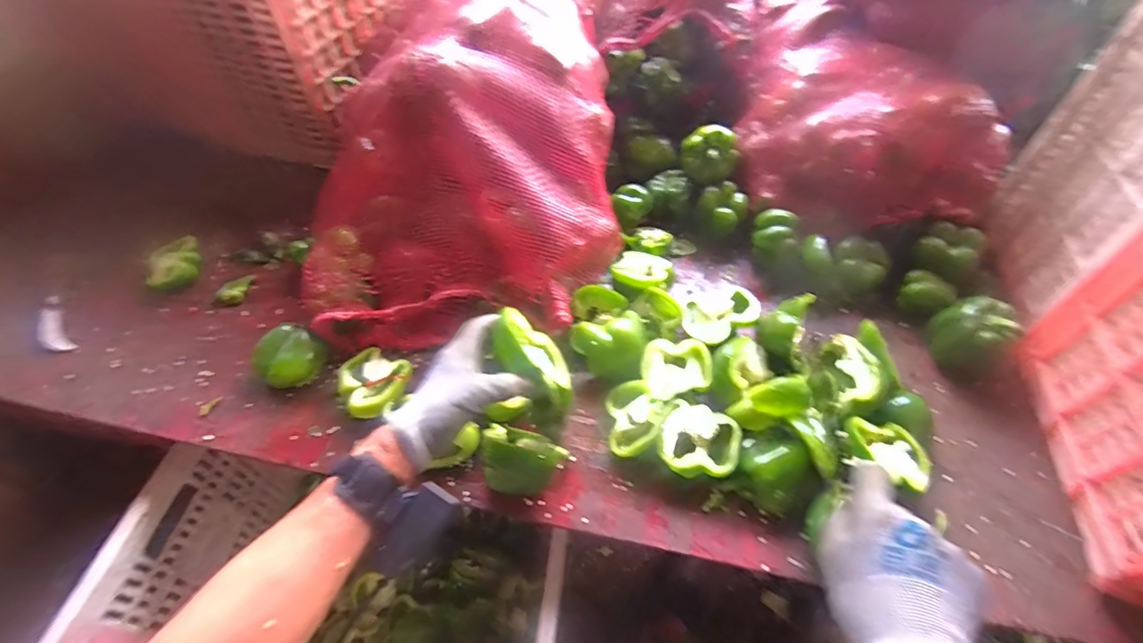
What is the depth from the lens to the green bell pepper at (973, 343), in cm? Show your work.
Edge pixels: (934, 361), (1015, 310)
Physical size across the line of sight ≈ 11.6 cm
Size in the image = √((1015 - 934)² + (361 - 310)²) = 96 px
Focal length ≈ 500 px
Distance from the camera = focal length · physical size / size in the image = 500 · 11.6 / 96 = 60.4 cm
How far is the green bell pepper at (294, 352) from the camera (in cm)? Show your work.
Edge pixels: (251, 356), (326, 356)
Physical size across the line of sight ≈ 9.1 cm
Size in the image = 326 - 251 = 75 px
Distance from the camera = focal length · physical size / size in the image = 500 · 9.1 / 75 = 60.7 cm
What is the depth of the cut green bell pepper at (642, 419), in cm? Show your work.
Edge pixels: (634, 380), (634, 457)
Physical size across the line of sight ≈ 8.6 cm
Size in the image = 457 - 380 = 77 px
Distance from the camera = focal length · physical size / size in the image = 500 · 8.6 / 77 = 55.8 cm
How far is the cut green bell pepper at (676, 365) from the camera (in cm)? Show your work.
Edge pixels: (640, 369), (712, 369)
Physical size across the line of sight ≈ 8.2 cm
Size in the image = 712 - 640 = 72 px
Distance from the camera = focal length · physical size / size in the image = 500 · 8.2 / 72 = 56.9 cm
